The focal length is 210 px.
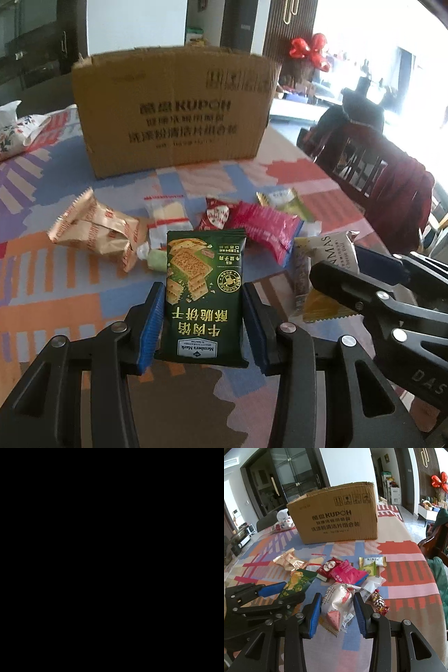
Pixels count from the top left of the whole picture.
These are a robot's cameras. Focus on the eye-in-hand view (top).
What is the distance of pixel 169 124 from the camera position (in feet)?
0.696

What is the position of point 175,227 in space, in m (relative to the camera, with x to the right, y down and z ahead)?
(-0.044, 0.003, 0.190)

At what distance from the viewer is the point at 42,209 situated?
0.187 m

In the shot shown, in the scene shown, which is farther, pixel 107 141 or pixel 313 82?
pixel 313 82

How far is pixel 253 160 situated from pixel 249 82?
12.1 centimetres

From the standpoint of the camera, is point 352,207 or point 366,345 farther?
point 352,207

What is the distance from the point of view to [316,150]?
464 mm

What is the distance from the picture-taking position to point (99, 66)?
0.128 meters

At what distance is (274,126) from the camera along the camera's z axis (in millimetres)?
2195

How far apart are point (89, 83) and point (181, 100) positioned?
9.8 cm

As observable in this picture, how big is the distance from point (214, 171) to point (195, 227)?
0.106 meters

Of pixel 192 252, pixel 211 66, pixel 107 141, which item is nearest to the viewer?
pixel 192 252

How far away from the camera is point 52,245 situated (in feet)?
0.530

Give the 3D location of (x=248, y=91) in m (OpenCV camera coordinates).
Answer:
(0.031, -0.153, 0.210)

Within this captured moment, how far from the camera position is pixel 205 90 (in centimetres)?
19.4

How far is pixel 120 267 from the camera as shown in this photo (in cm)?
16.4

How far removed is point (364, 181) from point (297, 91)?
83.02 inches
